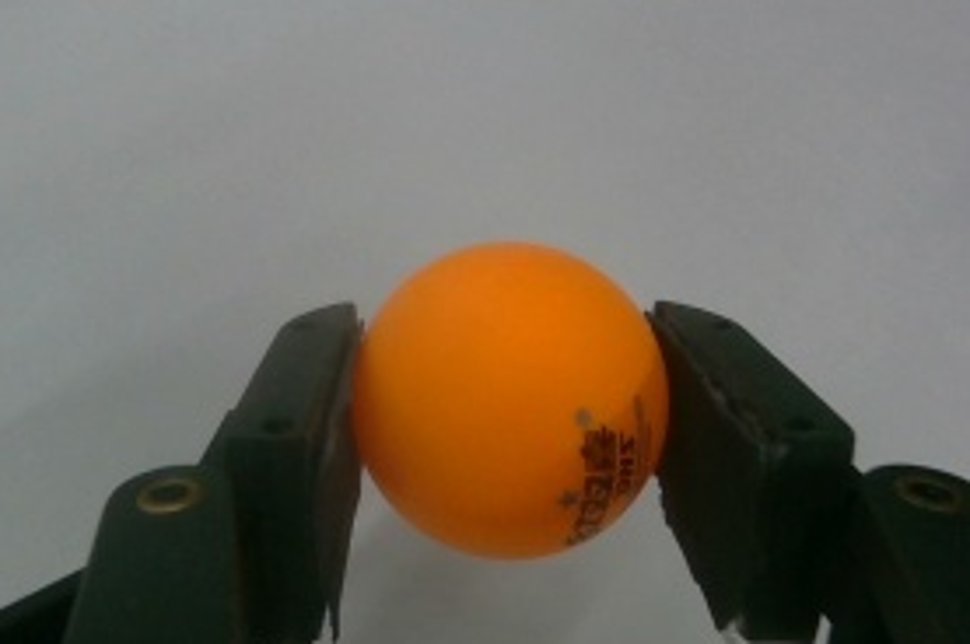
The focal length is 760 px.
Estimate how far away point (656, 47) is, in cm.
24.2
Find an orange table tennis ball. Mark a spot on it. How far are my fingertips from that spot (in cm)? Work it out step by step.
Where the fingertips would meet: at (495, 369), depth ≈ 11.4 cm
Orange table tennis ball: at (509, 379), depth ≈ 6.9 cm
Ahead = object depth − fingertip depth = 6.9 − 11.4 = -4.5 cm
Right of the fingertips ≈ -0.2 cm
Down from the fingertips ≈ -0.2 cm
Total distance = √(ahead² + right² + down²) = √((-4.5)² + (-0.2)² + (-0.2)²) = 4.5 cm
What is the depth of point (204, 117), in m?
0.19
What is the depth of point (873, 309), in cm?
20.2
